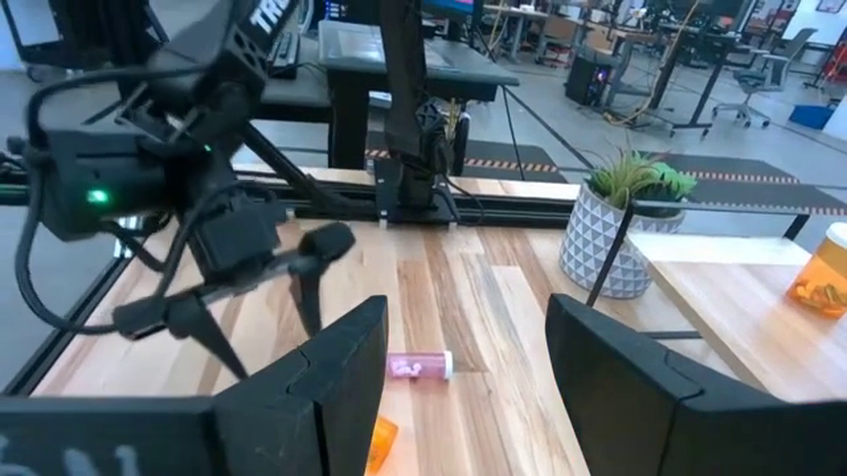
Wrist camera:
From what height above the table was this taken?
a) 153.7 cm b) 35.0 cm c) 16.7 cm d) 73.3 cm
b

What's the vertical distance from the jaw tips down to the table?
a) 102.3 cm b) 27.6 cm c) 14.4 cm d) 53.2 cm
b

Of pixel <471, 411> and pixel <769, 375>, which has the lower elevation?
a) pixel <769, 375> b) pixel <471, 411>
b

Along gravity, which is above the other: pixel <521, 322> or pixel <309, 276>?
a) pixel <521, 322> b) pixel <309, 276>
b

